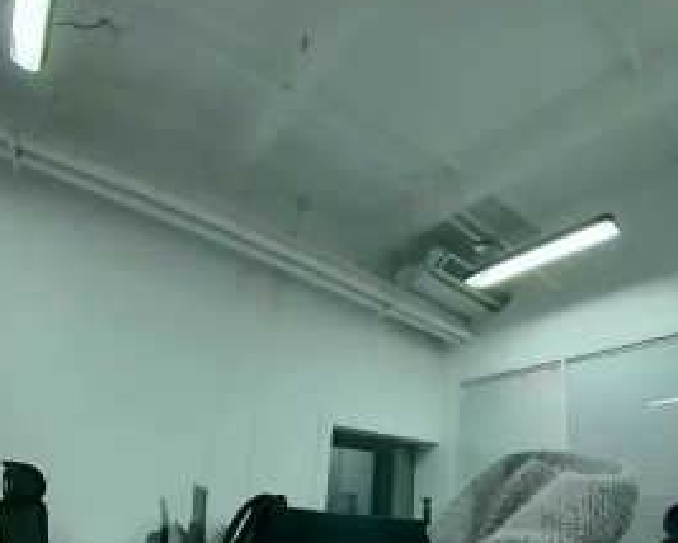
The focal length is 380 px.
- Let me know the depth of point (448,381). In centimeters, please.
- Its depth is about 366.0 cm.
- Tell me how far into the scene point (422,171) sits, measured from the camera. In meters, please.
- 3.026 m or so.
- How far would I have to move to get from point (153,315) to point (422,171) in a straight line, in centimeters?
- They're about 215.1 cm apart.
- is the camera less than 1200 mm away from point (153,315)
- no
